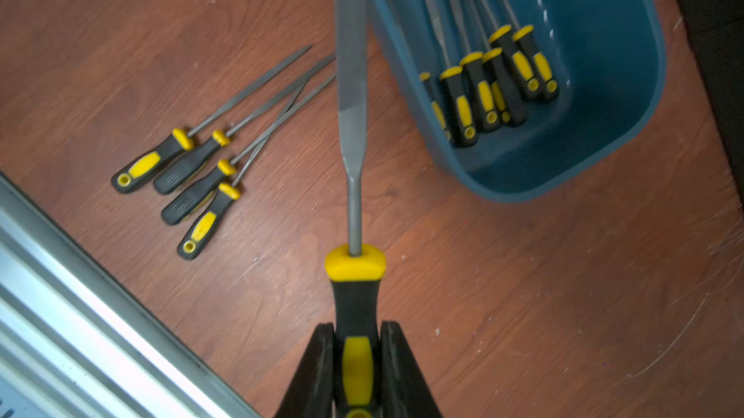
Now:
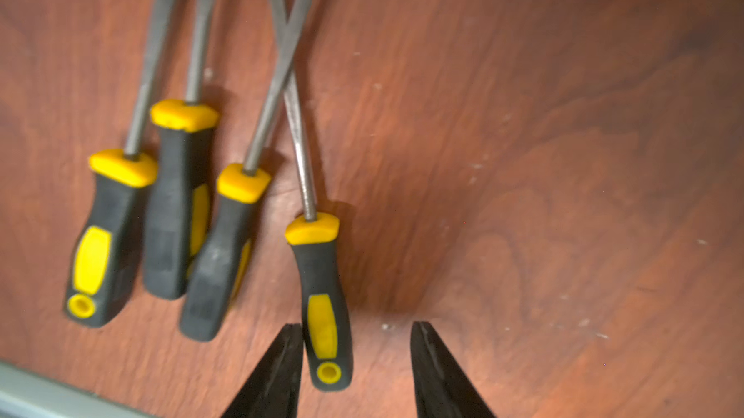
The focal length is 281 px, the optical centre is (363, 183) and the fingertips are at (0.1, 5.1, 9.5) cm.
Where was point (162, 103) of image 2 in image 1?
[217, 130]
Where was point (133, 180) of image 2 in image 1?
[184, 145]
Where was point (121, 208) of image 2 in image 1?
[173, 151]
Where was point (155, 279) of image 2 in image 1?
[162, 181]
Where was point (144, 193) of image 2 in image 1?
[184, 151]
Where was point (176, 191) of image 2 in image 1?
[200, 157]
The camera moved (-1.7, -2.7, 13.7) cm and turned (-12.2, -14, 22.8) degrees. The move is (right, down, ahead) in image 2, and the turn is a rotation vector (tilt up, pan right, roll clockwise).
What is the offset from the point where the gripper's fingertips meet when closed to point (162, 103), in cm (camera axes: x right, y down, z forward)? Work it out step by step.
Match in image 1: (217, 130)
Lens distortion: small
With the camera's turn undone = (217, 130) rotated by (12.2, 14, -22.8) degrees = (271, 120)
Shift in x = 271 - 162 = 109 px
Pixels from centre = 271 - 363 = -92 px
Depth = (focal length × move right - pixels from centre × move ahead) / shift = (281 × (-1.7) - (-92) × 13.7) / 109 = (-477.7 - (-1260.4)) / 109 = 782.7 / 109 = 7.2 cm
Right of the camera = (x - centre x) × depth / focal length = (162 - 363) × 7.2 / 281 = -5.2 cm
Down from the camera = (y - centre y) × depth / focal length = (103 - 183) × 7.2 / 281 = -2.0 cm
From the fingertips = (right, down, depth) - fingertips = (-5.2, -2.0, 7.2) - (0.1, 5.1, 9.5) = (-5.3, -7.1, -2.3) cm
Between the fingers? no
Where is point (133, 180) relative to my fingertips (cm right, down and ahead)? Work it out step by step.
Match in image 1: (184, 145)
Lens distortion: small
With the camera's turn undone = (184, 145) rotated by (12.2, 14, -22.8) degrees = (253, 146)
Shift in x = 253 - 133 = 120 px
Pixels from centre = 253 - 363 = -110 px
Depth = (focal length × move right - pixels from centre × move ahead) / shift = (281 × (-1.7) - (-110) × 13.7) / 120 = (-477.7 - (-1507)) / 120 = 1029.3 / 120 = 8.6 cm
Right of the camera = (x - centre x) × depth / focal length = (133 - 363) × 8.6 / 281 = -7.0 cm
Down from the camera = (y - centre y) × depth / focal length = (180 - 183) × 8.6 / 281 = -0.1 cm
From the fingertips = (right, down, depth) - fingertips = (-7.0, -0.1, 8.6) - (0.1, 5.1, 9.5) = (-7.1, -5.2, -0.9) cm
Between the fingers? no
